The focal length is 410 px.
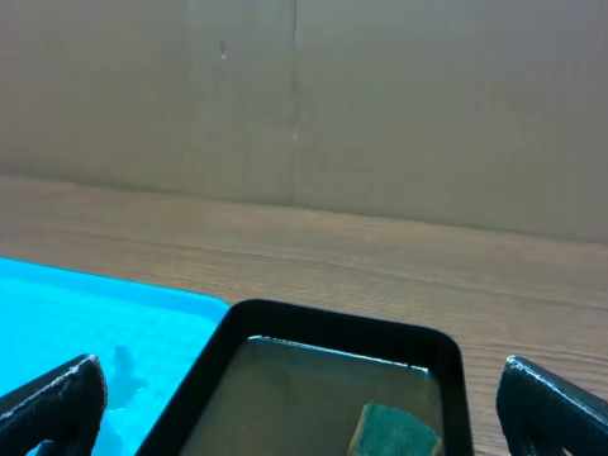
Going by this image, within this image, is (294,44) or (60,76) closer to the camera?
(294,44)

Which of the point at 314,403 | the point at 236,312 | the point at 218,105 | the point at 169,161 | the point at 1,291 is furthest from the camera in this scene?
the point at 169,161

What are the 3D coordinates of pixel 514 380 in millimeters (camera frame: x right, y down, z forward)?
(45, 33, 89)

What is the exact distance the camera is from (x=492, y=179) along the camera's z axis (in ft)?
1.894

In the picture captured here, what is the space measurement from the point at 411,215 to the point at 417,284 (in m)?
0.183

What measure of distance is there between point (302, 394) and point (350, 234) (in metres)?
0.294

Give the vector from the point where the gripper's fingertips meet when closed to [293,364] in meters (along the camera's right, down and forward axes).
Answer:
(-0.008, 0.080, 0.252)

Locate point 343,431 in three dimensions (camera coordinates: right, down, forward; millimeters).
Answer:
(28, 143, 289)

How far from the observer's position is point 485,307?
43.3 cm

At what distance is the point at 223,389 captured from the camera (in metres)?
0.317

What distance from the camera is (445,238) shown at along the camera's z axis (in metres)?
0.576

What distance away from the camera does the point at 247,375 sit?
33.2 centimetres

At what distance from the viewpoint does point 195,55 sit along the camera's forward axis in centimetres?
57.9

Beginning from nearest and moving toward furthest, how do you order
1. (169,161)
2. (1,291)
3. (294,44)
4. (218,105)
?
1. (1,291)
2. (294,44)
3. (218,105)
4. (169,161)

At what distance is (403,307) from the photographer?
42.9cm

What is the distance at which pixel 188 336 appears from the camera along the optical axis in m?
0.372

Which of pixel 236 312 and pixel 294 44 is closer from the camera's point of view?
pixel 236 312

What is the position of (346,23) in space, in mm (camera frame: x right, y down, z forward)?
(54, -262, 523)

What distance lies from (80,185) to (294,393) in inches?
23.18

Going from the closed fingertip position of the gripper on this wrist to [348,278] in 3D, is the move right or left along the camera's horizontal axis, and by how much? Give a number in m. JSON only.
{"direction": "right", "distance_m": 0.053}

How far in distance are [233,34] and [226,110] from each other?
106 mm

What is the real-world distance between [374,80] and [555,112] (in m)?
0.233

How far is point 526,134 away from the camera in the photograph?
541mm

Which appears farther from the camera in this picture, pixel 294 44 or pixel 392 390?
pixel 294 44

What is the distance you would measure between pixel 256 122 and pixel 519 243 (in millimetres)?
413

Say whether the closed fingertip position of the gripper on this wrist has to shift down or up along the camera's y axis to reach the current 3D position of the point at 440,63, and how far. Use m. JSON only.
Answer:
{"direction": "up", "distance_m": 0.244}

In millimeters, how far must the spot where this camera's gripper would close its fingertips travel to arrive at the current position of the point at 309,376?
255
